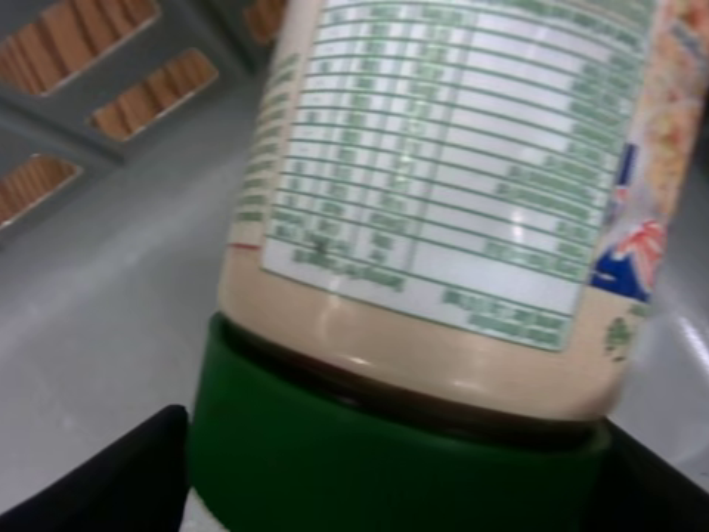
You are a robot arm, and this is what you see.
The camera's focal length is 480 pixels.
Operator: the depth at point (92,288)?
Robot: 12.7 cm
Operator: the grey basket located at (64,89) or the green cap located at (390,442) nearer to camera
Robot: The green cap
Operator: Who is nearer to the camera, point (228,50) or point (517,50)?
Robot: Point (517,50)
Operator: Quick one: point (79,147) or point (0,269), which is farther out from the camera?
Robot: Point (0,269)
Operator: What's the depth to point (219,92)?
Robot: 11.1 cm
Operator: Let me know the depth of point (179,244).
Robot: 12.3 cm
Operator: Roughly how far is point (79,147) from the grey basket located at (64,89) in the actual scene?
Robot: 1.8 cm
